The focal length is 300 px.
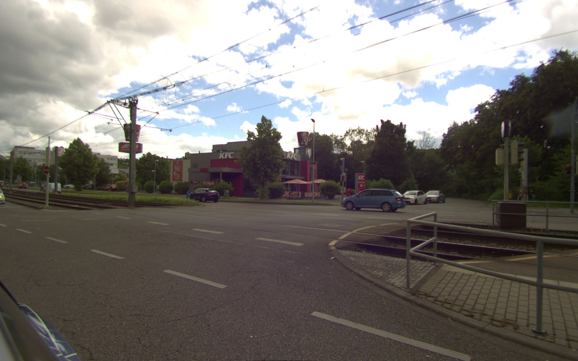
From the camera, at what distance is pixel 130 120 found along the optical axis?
21318 mm

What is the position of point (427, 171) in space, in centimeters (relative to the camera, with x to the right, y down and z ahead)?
(3151, -169, 6627)

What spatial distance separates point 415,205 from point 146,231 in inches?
578

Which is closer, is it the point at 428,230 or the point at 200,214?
the point at 428,230

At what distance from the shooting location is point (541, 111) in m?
33.4

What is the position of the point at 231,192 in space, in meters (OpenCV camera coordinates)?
(-7.92, 1.88, 45.02)

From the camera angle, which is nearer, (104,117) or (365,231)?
(365,231)

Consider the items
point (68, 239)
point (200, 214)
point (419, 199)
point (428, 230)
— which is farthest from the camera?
point (419, 199)

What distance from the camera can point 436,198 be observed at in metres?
33.9

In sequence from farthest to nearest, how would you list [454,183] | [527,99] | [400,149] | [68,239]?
[454,183] > [400,149] > [527,99] > [68,239]

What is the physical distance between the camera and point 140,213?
54.2 ft

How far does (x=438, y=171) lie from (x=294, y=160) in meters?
31.5

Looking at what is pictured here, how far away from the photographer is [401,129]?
52.8 m

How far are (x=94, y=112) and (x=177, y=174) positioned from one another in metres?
39.6

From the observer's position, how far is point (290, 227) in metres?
10.2

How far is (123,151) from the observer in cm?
6475

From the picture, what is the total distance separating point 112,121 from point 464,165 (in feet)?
198

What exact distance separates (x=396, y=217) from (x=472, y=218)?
10.8ft

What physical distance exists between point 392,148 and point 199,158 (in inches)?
1394

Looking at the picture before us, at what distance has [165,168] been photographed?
71539 millimetres

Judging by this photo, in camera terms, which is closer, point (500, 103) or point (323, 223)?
point (323, 223)

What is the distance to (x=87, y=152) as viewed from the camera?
68459 mm

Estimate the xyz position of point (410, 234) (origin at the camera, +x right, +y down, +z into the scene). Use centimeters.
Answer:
(406, 172, 968)
